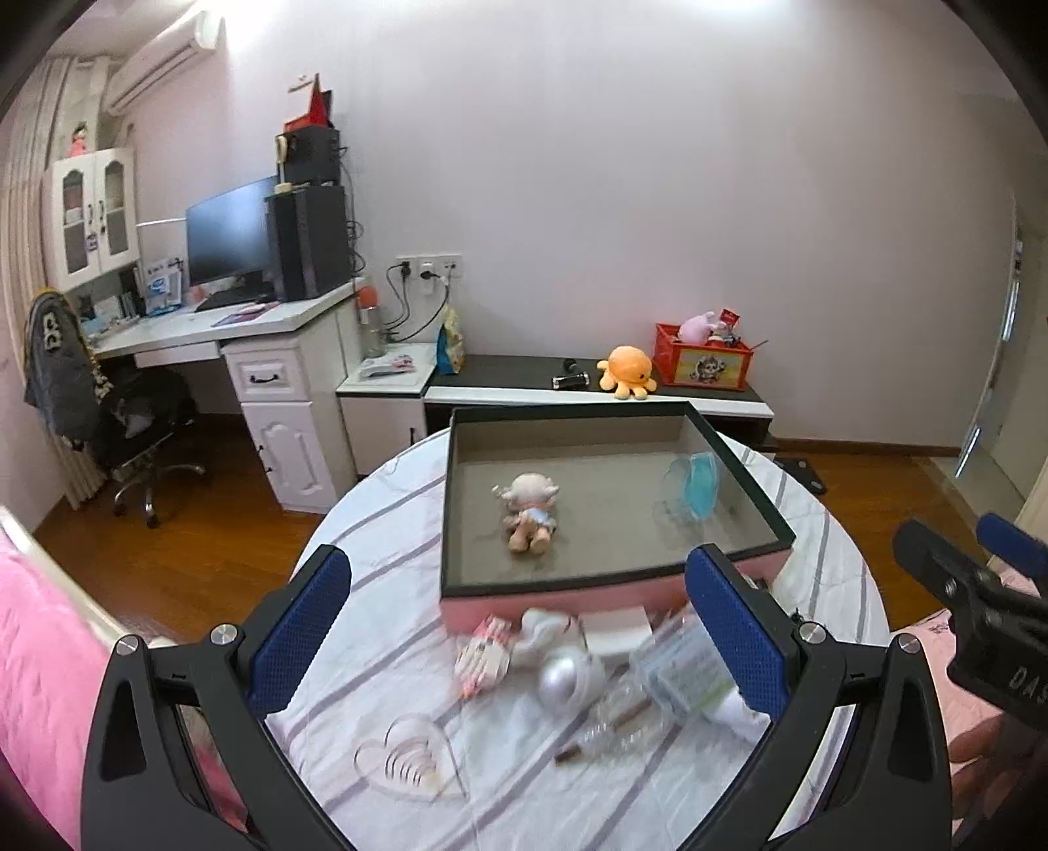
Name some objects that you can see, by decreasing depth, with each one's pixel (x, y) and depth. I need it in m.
1. red storage box: [676, 362]; 1.285 m
2. plush doll: [697, 330]; 1.268 m
3. orange octopus plush toy: [627, 370]; 1.225 m
4. black computer monitor: [227, 235]; 1.142 m
5. clear plastic container: [690, 484]; 0.368 m
6. plush doll: [529, 501]; 0.346 m
7. pink and black box: [622, 539]; 0.345 m
8. small white box: [612, 635]; 0.249 m
9. silver white ball: [570, 679]; 0.202 m
10. clear plastic bottle: [625, 719]; 0.199 m
11. clear plastic container: [680, 667]; 0.191 m

